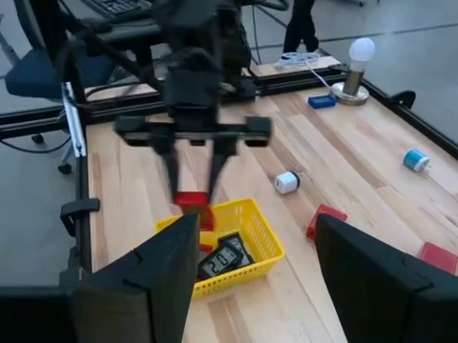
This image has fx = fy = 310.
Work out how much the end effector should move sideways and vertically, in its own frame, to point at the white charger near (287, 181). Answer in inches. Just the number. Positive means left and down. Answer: -3.5, +5.8
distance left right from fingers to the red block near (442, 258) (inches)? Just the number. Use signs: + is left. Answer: -11.4
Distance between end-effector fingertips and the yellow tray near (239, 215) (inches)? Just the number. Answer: 14.8
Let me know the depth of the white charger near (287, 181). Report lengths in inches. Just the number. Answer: 21.5
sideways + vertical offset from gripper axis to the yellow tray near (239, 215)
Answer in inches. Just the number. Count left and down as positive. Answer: -0.1, +6.9
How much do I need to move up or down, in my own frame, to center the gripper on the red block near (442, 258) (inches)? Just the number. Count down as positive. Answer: +8.3
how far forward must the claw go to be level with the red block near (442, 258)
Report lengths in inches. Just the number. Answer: 10.6
